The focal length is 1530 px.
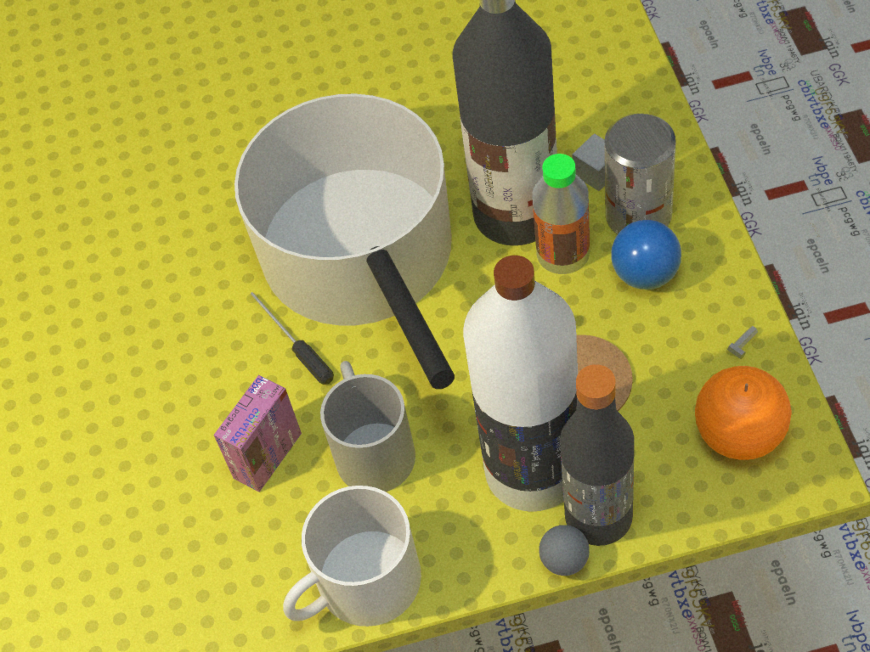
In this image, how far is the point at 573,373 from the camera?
47.95 inches

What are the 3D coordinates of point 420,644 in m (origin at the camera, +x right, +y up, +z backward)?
(-0.020, -0.440, -2.110)

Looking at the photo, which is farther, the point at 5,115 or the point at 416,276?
the point at 5,115

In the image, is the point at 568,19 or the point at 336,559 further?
the point at 568,19

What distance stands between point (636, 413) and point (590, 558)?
0.150m

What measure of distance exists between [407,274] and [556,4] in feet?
1.397

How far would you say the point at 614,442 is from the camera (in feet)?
3.972

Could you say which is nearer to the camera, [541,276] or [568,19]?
[541,276]

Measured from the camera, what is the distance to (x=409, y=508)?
4.521ft

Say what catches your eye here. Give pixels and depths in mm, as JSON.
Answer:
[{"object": "ball", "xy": [564, 550], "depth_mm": 1296}, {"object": "screwdriver", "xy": [305, 353], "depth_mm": 1462}]

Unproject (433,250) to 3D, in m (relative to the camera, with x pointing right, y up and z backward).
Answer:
(-0.001, 0.072, -1.467)

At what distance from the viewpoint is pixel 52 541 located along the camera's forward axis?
4.581 feet

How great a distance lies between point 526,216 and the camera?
4.875ft

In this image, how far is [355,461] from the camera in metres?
1.340

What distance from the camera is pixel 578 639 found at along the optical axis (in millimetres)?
2091

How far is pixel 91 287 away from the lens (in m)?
1.549

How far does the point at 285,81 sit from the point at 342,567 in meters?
0.587

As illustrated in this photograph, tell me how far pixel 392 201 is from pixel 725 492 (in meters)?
0.458
